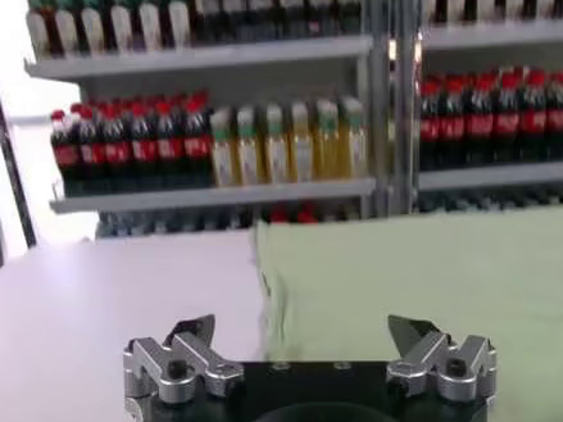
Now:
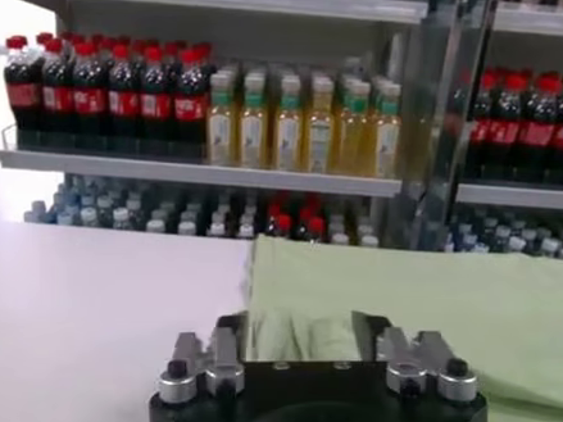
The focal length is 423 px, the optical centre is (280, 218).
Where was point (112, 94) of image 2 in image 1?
[135, 144]
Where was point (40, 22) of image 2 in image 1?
[64, 93]
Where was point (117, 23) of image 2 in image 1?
[129, 86]
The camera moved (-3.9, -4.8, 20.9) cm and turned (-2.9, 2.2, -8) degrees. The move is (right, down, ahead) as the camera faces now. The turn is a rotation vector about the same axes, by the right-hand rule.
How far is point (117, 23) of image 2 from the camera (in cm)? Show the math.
Match in image 1: (129, 86)
Lens distortion: small
Corrected for the turn = (129, 86) rotated by (2.9, -2.2, 8) degrees = (130, 38)
Parallax in y = 38 - 23 = 15 px
Pixels from centre = 38 - 218 = -180 px
Depth = (focal length × move down - pixels from centre × move ahead) / parallax = (423 × (-4.8) - (-180) × 20.9) / 15 = (-2030.4 - (-3762)) / 15 = 1731.6 / 15 = 115.4 cm
